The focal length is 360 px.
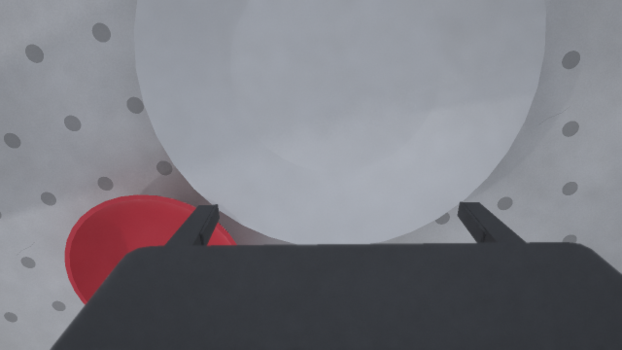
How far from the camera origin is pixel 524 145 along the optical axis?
21.6 centimetres

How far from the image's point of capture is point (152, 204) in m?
0.22

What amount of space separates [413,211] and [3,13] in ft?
0.82

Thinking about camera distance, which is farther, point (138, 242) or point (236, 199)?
point (138, 242)

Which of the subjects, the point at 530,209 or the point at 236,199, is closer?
the point at 236,199

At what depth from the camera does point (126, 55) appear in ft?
0.65

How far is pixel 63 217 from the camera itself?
0.774 feet

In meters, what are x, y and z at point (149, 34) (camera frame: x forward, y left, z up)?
(0.175, 0.079, 0.069)

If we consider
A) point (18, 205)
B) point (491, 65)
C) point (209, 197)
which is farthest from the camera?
point (18, 205)

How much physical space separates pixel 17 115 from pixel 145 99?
0.293 feet

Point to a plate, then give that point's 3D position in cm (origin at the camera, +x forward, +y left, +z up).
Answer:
(337,106), at (20.3, -1.5, 3.9)

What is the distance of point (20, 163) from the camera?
0.22m

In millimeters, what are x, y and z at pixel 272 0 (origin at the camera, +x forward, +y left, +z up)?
(182, 20, 89)

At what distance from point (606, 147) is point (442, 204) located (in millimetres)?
108

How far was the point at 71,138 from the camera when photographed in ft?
0.70

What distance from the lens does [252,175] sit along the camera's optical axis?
0.21 metres

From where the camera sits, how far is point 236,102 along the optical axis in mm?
202

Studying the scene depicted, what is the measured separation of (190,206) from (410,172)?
0.424ft
